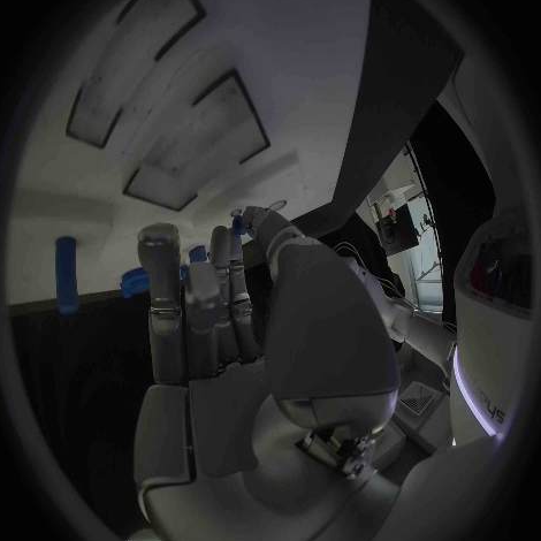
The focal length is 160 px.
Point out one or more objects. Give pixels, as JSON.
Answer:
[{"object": "blue peg", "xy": [67, 274]}]

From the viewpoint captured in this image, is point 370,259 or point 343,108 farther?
point 370,259

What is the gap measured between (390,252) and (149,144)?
5.910 ft

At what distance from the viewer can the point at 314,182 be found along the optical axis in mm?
162

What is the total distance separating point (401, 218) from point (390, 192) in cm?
22.2

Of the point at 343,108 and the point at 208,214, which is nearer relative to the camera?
the point at 343,108

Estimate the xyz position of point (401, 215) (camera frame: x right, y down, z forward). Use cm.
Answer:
(120.9, -40.2, 108.7)

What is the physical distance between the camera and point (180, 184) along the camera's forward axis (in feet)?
0.231

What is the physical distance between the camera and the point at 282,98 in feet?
0.197

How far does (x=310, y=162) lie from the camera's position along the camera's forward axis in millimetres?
124

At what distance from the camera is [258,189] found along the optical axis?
5.12 inches

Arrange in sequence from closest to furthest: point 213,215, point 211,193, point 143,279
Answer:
point 211,193
point 213,215
point 143,279

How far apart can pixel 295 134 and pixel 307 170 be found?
52mm

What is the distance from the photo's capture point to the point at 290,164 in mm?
113

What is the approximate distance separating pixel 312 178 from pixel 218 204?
10.2 cm

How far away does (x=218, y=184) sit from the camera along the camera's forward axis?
0.108 meters

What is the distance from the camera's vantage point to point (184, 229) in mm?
144

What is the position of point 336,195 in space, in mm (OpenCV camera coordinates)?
(108, -98, 226)
